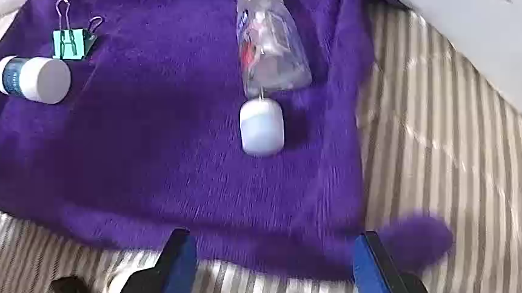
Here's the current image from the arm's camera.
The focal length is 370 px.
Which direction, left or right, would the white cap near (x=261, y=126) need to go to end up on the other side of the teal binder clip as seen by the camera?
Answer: left
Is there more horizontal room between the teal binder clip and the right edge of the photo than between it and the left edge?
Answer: yes
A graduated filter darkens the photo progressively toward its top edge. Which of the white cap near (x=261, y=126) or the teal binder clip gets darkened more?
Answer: the teal binder clip
